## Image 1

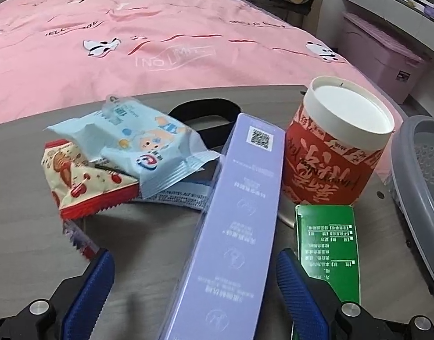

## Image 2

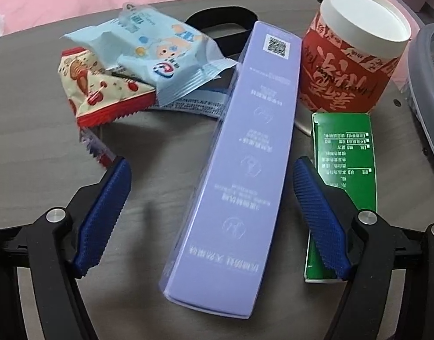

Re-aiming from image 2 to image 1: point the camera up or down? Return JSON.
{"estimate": "up"}
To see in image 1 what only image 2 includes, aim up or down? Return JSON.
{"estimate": "down"}
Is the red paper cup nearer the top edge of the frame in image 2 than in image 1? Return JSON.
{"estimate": "yes"}
